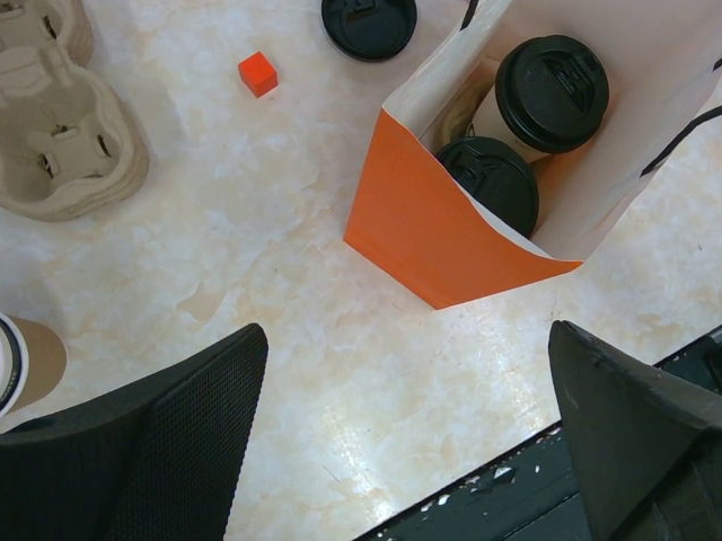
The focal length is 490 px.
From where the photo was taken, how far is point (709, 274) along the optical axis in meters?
0.499

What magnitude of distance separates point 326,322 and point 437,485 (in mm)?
180

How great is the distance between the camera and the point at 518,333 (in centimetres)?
46.8

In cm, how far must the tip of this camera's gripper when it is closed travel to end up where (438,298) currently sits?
26.7

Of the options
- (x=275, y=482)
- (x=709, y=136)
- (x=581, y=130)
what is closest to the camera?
(x=581, y=130)

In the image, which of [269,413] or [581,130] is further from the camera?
[269,413]

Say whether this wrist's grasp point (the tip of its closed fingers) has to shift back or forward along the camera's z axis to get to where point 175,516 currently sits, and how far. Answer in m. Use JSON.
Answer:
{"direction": "back", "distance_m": 0.054}

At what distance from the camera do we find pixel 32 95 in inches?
14.99

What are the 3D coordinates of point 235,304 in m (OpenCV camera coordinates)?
(-0.110, 0.030, 0.443)

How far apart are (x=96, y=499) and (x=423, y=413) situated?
400mm

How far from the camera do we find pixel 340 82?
48.2cm

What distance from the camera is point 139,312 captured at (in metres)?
0.434

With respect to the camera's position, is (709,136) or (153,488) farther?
(709,136)

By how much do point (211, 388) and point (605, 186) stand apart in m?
0.231

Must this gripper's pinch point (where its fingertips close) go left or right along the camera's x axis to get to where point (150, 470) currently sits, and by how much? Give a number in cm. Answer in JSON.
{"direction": "left", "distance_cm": 5.0}

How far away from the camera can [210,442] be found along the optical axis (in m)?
0.110

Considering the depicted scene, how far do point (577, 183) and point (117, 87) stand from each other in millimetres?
405

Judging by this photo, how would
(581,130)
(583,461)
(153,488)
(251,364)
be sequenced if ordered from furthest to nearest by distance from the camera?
1. (581,130)
2. (251,364)
3. (583,461)
4. (153,488)

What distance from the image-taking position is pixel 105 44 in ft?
1.517

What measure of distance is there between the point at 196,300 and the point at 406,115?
0.917 ft

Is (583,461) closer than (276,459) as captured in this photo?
Yes

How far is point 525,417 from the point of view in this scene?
457 mm

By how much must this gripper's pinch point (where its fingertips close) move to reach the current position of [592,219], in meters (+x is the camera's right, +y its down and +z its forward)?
(0.102, -0.045, 0.085)

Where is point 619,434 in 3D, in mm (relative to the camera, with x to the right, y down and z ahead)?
(53, 34, 95)

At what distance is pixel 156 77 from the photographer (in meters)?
0.463

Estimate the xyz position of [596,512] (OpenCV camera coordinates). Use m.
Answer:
(0.054, 0.056, 0.107)

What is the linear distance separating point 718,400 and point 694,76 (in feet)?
0.780
